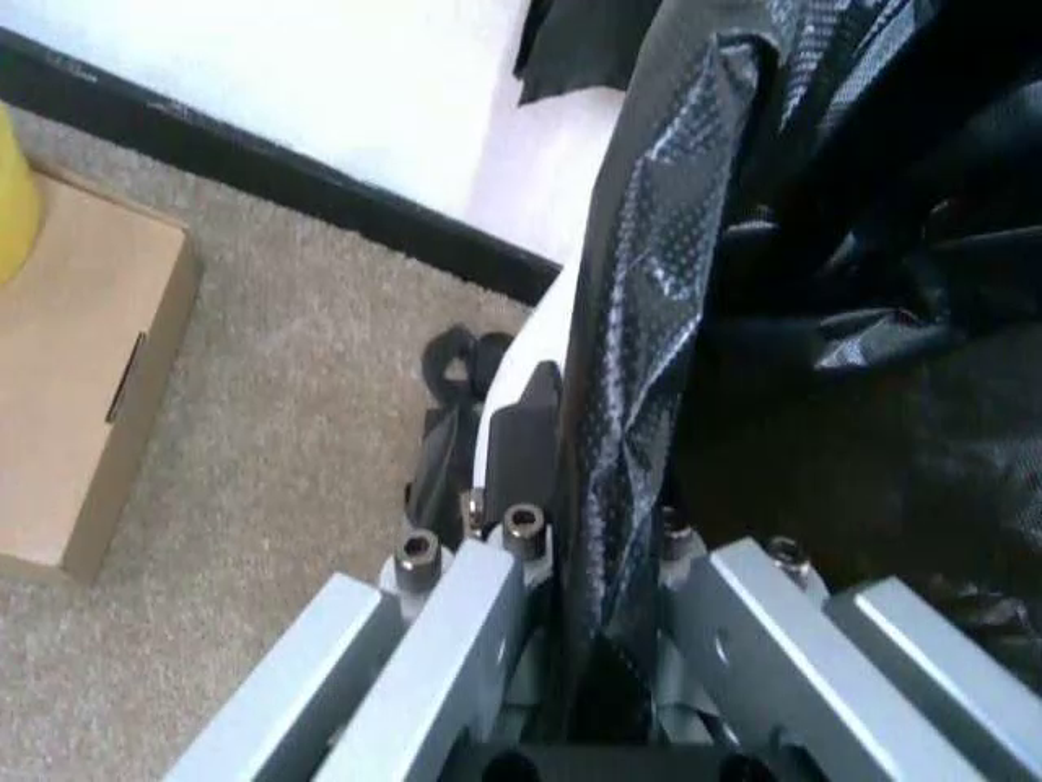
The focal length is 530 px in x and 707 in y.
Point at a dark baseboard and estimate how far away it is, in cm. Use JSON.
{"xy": [52, 85], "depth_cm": 40.2}
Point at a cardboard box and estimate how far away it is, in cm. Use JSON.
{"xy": [95, 308], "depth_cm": 33.3}
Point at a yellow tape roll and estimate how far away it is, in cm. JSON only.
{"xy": [26, 215], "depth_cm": 32.5}
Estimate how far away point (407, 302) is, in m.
0.495
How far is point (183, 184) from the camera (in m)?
0.442
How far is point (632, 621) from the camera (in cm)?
8.3
